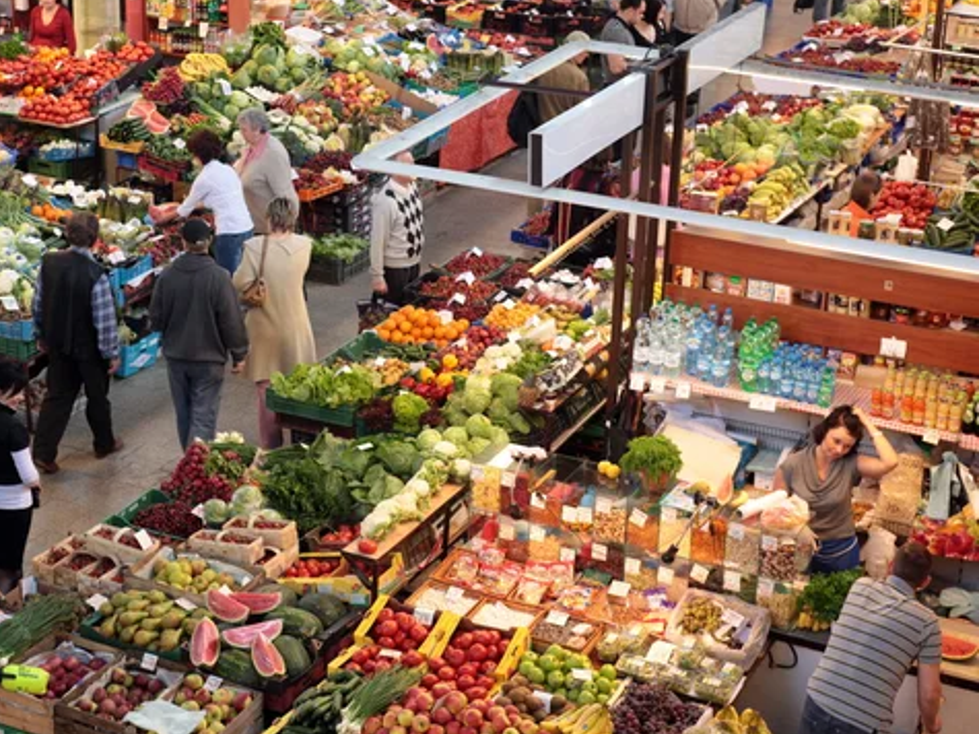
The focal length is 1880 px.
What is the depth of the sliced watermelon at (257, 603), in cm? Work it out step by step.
Endpoints: (231, 596), (282, 596)
Real size ≈ 20.7 cm
Size in the image = 282 - 231 = 51 px
Depth = focal length * real size / size in the image = 1880 * 20.7 / 51 = 763.1 cm
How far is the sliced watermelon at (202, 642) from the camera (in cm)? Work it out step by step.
Endpoints: (207, 617), (203, 668)
Real size ≈ 19.7 cm
Size in the image = sqrt((207 - 203)^2 + (668 - 617)^2) = 51 px
Depth = focal length * real size / size in the image = 1880 * 19.7 / 51 = 726.2 cm
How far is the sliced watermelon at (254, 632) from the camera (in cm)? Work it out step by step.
Endpoints: (223, 640), (282, 627)
Real size ≈ 23.9 cm
Size in the image = sqrt((282 - 223)^2 + (640 - 627)^2) = 60 px
Depth = focal length * real size / size in the image = 1880 * 23.9 / 60 = 748.9 cm
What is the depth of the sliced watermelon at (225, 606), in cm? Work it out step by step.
Endpoints: (208, 591), (242, 621)
Real size ≈ 18.2 cm
Size in the image = sqrt((242 - 208)^2 + (621 - 591)^2) = 45 px
Depth = focal length * real size / size in the image = 1880 * 18.2 / 45 = 760.4 cm
